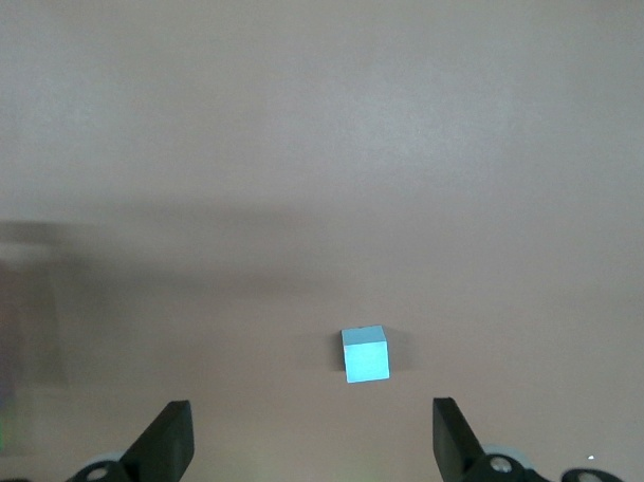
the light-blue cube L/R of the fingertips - right
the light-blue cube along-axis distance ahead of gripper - 40.9 cm
